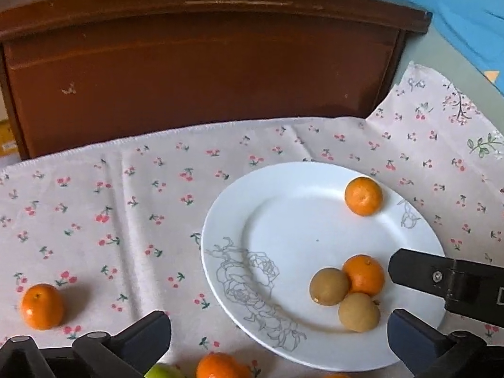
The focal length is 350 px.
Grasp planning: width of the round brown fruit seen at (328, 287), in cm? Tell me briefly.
The width of the round brown fruit seen at (328, 287) is 2.6 cm.

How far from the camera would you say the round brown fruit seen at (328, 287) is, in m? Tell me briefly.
From the lens, the round brown fruit seen at (328, 287) is about 0.236 m away.

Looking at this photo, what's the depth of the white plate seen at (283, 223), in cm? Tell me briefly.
The camera is separated from the white plate seen at (283, 223) by 30.0 cm.

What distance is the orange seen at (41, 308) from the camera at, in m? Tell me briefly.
The camera is separated from the orange seen at (41, 308) by 0.191 m.

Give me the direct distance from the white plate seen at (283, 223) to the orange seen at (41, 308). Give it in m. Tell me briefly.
Straight-line distance, the white plate seen at (283, 223) to the orange seen at (41, 308): 0.203 m.

